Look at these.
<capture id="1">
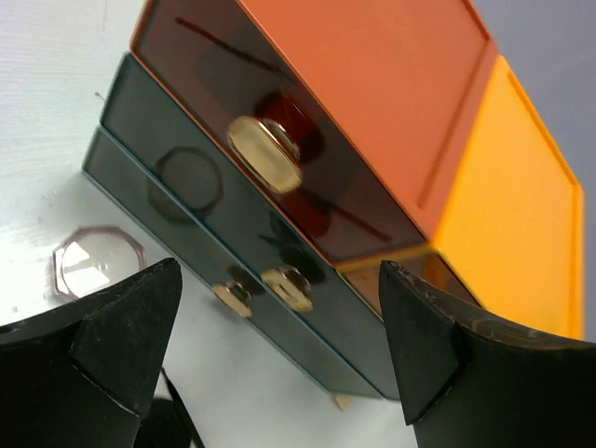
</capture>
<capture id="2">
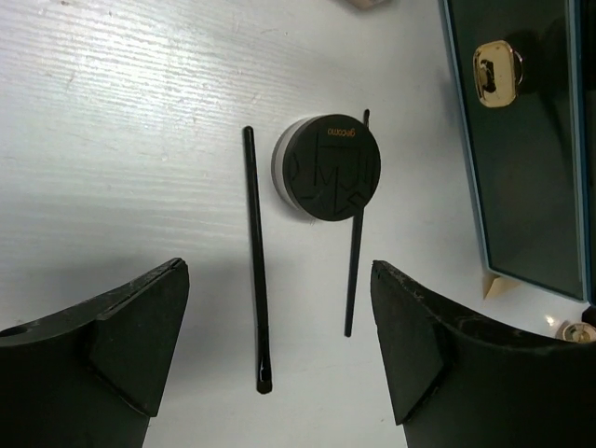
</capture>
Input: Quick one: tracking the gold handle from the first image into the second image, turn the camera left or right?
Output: Right.
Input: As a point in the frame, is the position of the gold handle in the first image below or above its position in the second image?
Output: Below.
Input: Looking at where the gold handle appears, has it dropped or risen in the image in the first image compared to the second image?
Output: Dropped.
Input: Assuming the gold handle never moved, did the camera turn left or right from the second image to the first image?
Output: Right.
